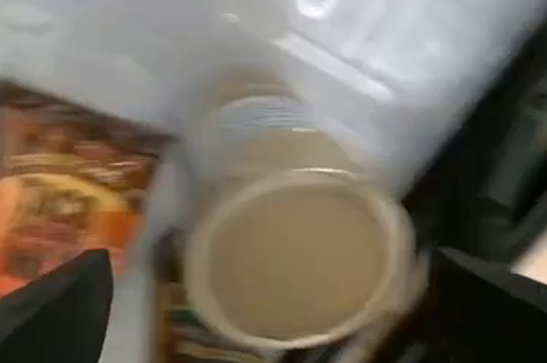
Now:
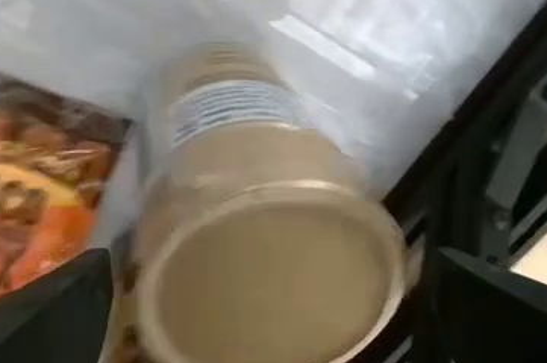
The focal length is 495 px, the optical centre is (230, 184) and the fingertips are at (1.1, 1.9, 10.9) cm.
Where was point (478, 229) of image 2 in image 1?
[479, 230]
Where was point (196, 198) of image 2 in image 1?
[234, 183]
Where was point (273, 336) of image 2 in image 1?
[295, 302]
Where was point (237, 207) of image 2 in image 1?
[266, 189]
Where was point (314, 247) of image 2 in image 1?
[327, 222]
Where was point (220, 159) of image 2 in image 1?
[252, 154]
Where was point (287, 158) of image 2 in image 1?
[305, 152]
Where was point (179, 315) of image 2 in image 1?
[223, 281]
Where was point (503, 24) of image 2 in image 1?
[494, 46]
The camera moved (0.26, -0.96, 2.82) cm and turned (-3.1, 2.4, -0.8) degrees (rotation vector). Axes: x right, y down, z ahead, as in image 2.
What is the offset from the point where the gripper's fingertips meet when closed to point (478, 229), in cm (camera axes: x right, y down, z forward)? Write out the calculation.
Same point in image 1: (479, 230)
Lens distortion: small
Without the rotation = (479, 230) rotated by (3.1, -2.4, 0.8) degrees = (452, 206)
Shift in x = 452 − 478 = -26 px
Pixels from centre = 452 − 230 = 222 px
Depth = (focal length × move right − pixels from centre × move ahead) ÷ shift = (495 × 0.26 − 222 × 2.82) ÷ (-26) = (128.7 − 626.04) ÷ (-26) = -497.34 ÷ (-26) = 19.1 cm
Right of the camera = (x − centre x) × depth ÷ focal length = (478 − 230) × 19.1 ÷ 495 = 9.6 cm
Down from the camera = (y − centre y) × depth ÷ focal length = (229 − 184) × 19.1 ÷ 495 = 1.7 cm
From the fingertips = (right, down, depth) − fingertips = (9.6, 1.7, 19.1) − (1.1, 1.9, 10.9) = (8.5, -0.2, 8.2) cm
If I closed now, would that point be between the fingertips? no
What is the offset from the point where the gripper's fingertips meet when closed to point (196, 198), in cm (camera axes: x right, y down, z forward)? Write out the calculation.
Same point in image 1: (234, 183)
Lens distortion: small
Without the rotation = (234, 183) rotated by (3.1, -2.4, 0.8) degrees = (213, 156)
Shift in y = 156 − 198 = -42 px
Pixels from centre = 156 − 184 = -28 px
Depth = (focal length × move down − pixels from centre × move ahead) ÷ shift = (495 × (-0.96) − (-28) × 2.82) ÷ (-42) = (-475.2 − (-78.96)) ÷ (-42) = -396.24 ÷ (-42) = 9.4 cm
Right of the camera = (x − centre x) × depth ÷ focal length = (196 − 230) × 9.4 ÷ 495 = -0.6 cm
Down from the camera = (y − centre y) × depth ÷ focal length = (198 − 184) × 9.4 ÷ 495 = 0.3 cm
From the fingertips = (right, down, depth) − fingertips = (-0.6, 0.3, 9.4) − (1.1, 1.9, 10.9) = (-1.7, -1.6, -1.5) cm
If I closed now, would that point be between the fingertips? no
